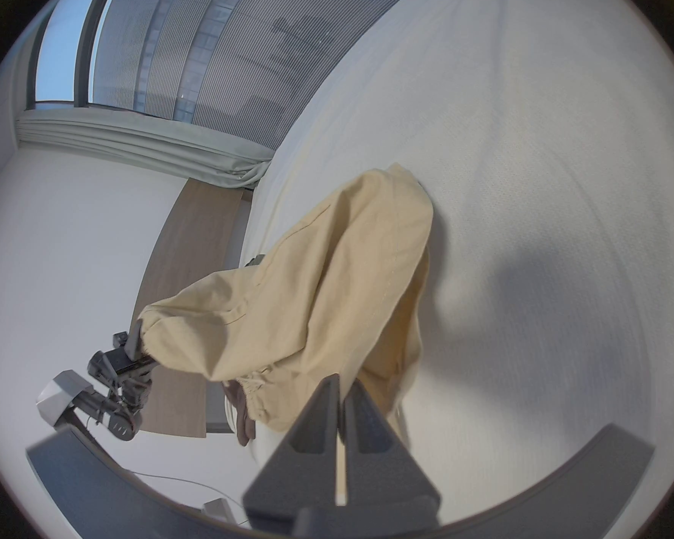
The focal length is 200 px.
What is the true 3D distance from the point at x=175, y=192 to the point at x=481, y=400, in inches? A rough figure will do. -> 60 inches.
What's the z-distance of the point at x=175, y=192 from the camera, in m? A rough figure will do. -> 0.98 meters.
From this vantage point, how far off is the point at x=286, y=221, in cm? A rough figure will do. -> 46 centimeters.
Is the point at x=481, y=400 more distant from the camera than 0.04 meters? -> Yep.
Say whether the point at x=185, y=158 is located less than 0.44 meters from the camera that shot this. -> Nope.
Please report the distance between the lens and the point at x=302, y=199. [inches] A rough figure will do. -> 16 inches.
